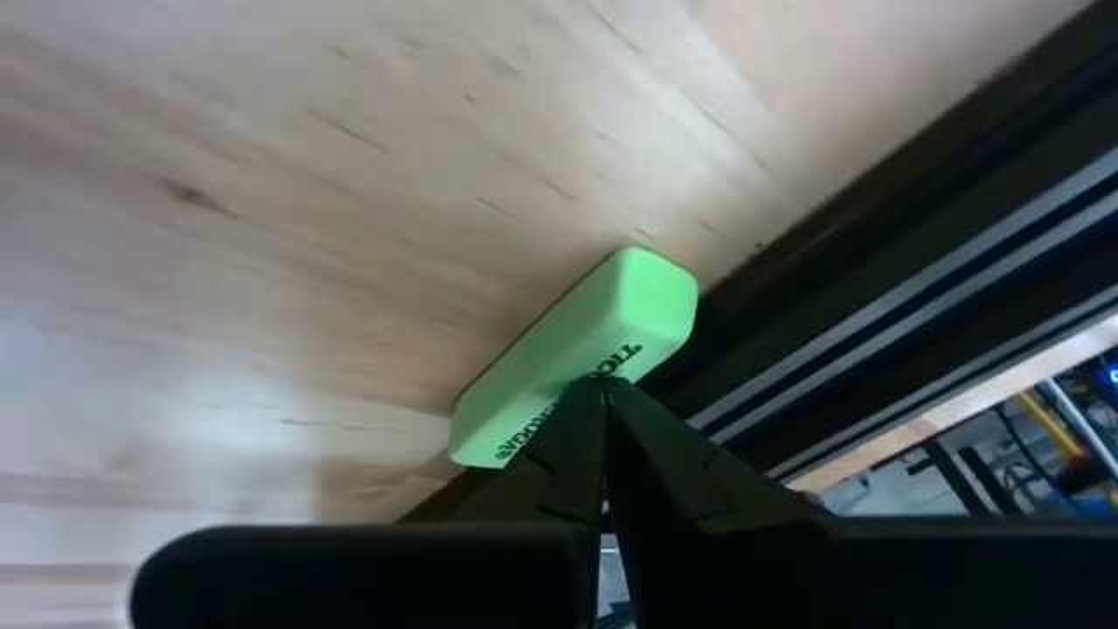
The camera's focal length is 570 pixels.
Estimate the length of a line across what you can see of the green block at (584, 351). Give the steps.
Real size ≈ 6.0 cm
Edges: (452, 462), (683, 269)
Size in pixels = √((683 − 452)² + (462 − 269)²) = 301 px
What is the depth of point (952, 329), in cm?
12.3
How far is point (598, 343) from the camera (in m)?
0.098
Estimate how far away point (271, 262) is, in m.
0.081
